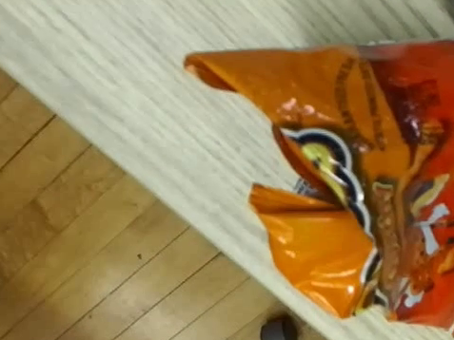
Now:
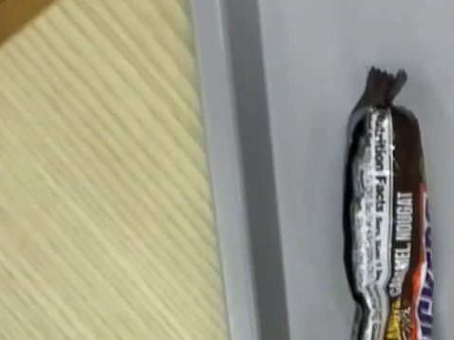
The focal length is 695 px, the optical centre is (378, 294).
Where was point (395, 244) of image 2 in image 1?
out of view
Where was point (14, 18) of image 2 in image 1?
out of view
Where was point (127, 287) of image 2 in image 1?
out of view
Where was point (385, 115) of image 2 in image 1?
out of view
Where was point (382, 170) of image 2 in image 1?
out of view
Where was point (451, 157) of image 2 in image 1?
out of view
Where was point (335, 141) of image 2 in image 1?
out of view
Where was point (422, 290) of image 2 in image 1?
out of view
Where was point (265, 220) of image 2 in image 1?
out of view
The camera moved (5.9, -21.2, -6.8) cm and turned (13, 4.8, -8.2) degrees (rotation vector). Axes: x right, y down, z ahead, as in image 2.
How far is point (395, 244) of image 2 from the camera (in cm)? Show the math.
Match in image 1: out of view, so can't triangulate
Estimated depth ≈ 23.0 cm
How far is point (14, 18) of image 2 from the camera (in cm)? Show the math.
Match in image 1: out of view, so can't triangulate
Estimated depth ≈ 91.6 cm
